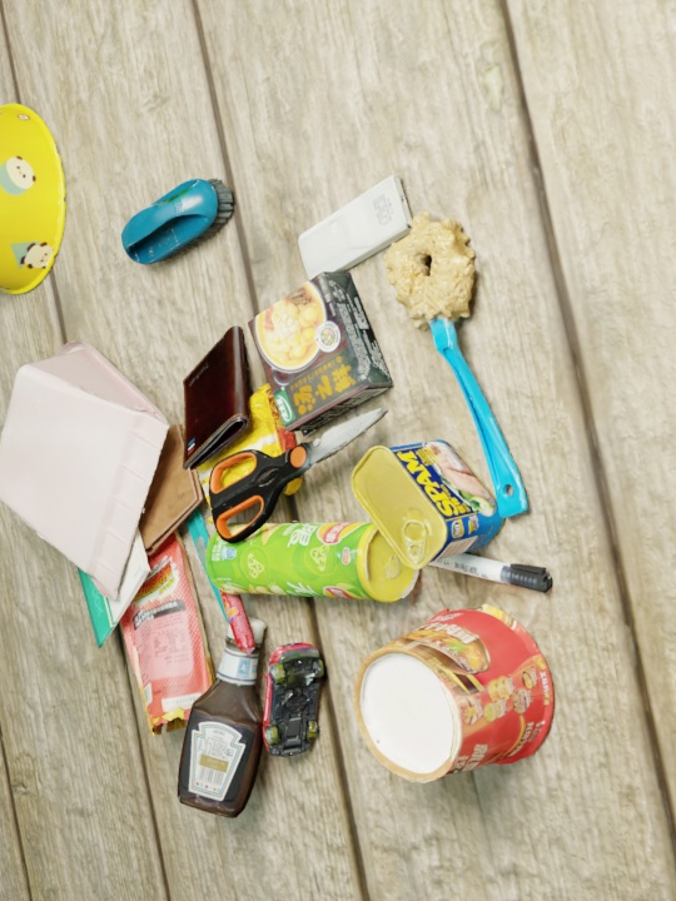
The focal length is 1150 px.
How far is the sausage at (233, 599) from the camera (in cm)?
115.1
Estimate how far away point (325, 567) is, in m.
1.024
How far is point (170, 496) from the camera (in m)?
1.218
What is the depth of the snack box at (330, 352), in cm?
104.2
